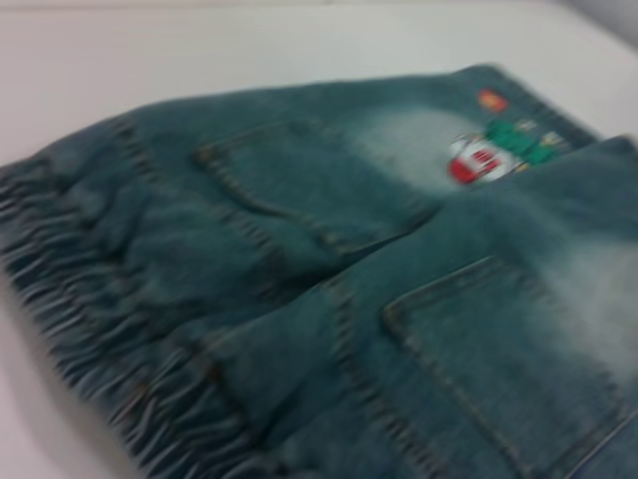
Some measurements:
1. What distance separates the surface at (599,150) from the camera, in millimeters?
Estimated at 538 mm.
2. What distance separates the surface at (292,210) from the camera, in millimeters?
Estimated at 356 mm.
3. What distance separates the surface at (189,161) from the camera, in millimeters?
Estimated at 354 mm.
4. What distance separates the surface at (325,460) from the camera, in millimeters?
Estimated at 254 mm.
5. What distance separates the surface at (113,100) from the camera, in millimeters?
Estimated at 379 mm.
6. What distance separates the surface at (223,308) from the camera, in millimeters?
Estimated at 289 mm.
